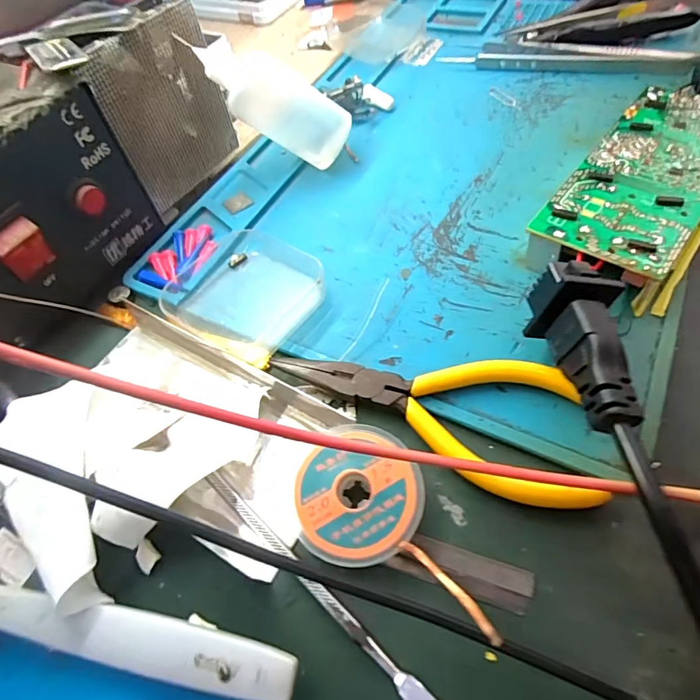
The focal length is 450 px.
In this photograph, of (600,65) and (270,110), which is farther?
(600,65)

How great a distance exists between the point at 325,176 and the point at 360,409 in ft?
0.501

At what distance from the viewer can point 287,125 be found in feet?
0.837

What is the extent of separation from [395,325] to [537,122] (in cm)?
17.5

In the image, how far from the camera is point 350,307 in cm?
21.2

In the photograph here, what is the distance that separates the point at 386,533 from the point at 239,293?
0.441 ft

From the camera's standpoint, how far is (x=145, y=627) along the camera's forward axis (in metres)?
0.138

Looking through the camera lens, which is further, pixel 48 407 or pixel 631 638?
pixel 48 407

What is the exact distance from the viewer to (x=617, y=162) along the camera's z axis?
0.699ft

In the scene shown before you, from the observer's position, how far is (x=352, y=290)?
219 mm

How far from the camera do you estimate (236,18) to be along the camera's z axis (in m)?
0.422

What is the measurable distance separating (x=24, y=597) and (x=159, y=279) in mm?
143

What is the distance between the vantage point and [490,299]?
8.12 inches

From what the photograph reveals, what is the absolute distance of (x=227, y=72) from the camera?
23.5 cm

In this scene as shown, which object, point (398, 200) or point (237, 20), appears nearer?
point (398, 200)

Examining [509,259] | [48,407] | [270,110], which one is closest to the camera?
[48,407]

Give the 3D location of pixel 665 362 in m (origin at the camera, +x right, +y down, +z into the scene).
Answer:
(0.124, 0.005, 0.179)

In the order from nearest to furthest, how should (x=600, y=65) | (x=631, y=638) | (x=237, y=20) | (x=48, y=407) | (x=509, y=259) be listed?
1. (x=631, y=638)
2. (x=48, y=407)
3. (x=509, y=259)
4. (x=600, y=65)
5. (x=237, y=20)

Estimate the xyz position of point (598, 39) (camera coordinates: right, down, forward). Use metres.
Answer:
(0.169, -0.212, 0.310)

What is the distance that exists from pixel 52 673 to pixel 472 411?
0.163 metres

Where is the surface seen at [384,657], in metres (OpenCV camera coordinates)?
(0.010, 0.092, 0.136)

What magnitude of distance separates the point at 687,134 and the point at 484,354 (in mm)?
151

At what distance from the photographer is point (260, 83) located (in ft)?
0.792
